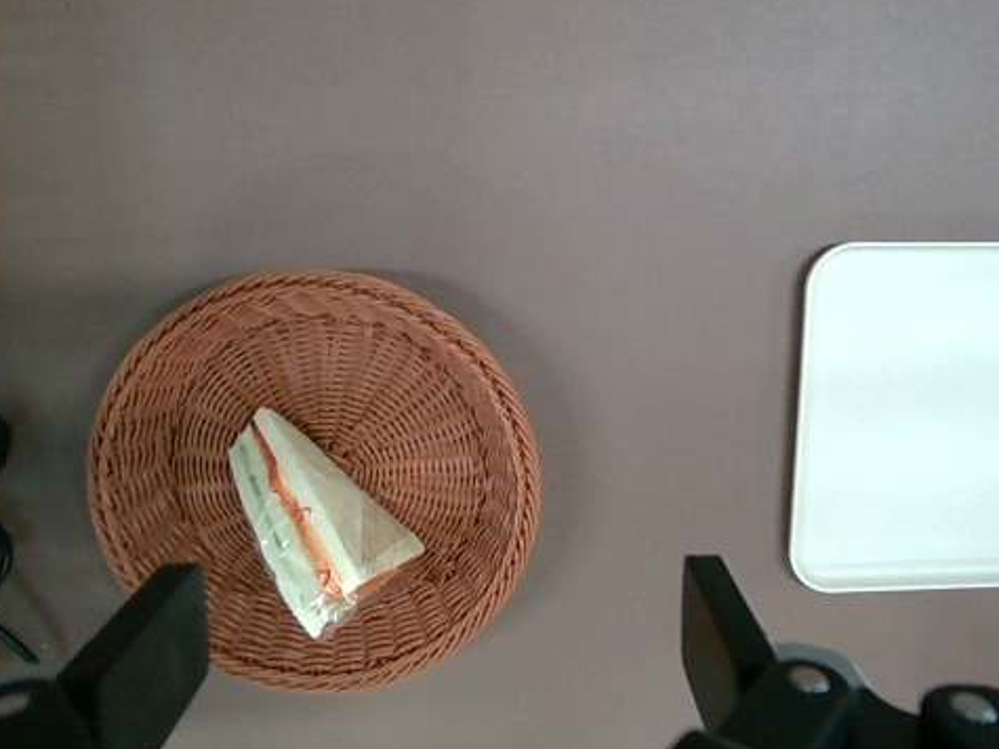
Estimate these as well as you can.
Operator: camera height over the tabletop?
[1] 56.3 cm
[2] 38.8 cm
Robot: 1
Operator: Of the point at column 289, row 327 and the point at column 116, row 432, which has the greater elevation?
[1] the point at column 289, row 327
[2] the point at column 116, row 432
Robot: 2
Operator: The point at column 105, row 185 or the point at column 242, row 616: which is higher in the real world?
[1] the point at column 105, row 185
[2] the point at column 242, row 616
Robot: 2
